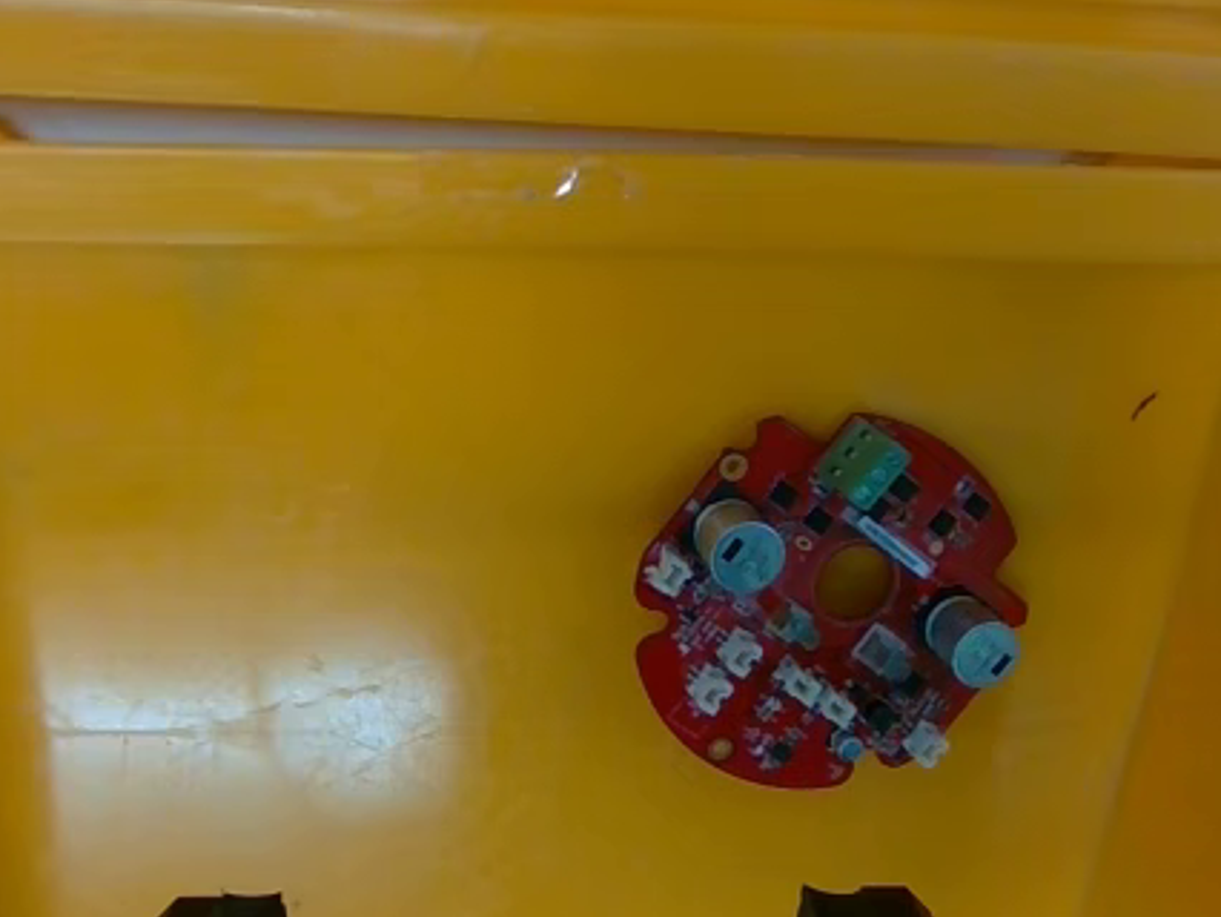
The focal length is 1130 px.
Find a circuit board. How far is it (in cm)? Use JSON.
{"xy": [758, 649], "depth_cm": 25.2}
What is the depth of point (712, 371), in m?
0.24
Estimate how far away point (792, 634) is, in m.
0.26
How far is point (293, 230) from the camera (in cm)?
16.3
